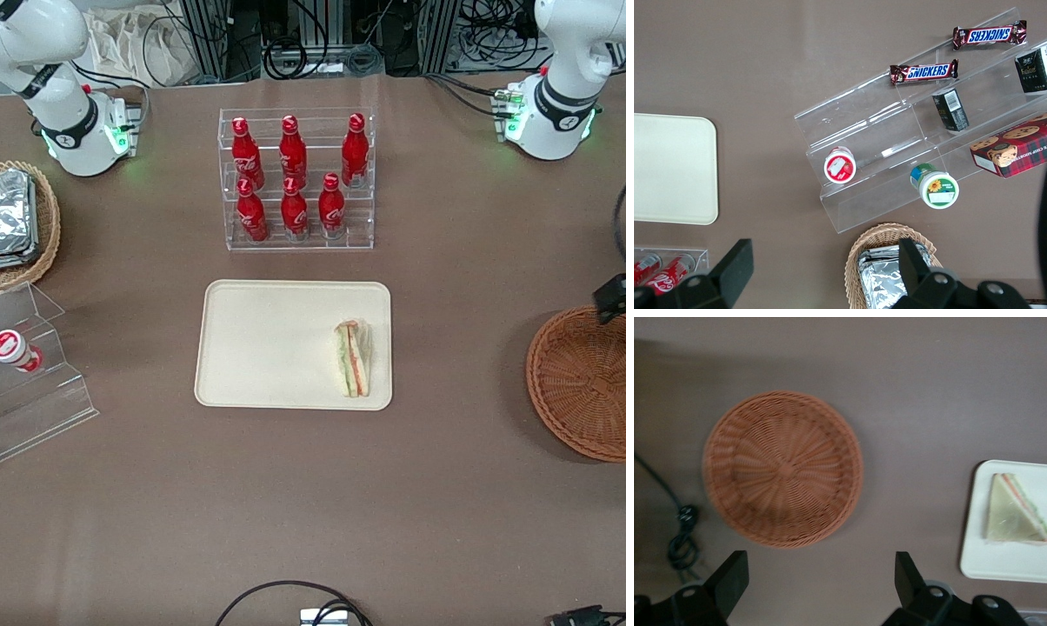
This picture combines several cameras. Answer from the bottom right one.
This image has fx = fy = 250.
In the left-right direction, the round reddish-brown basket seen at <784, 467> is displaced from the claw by 10.2 centimeters left.
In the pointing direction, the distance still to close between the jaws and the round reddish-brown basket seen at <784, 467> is 34.5 centimeters.
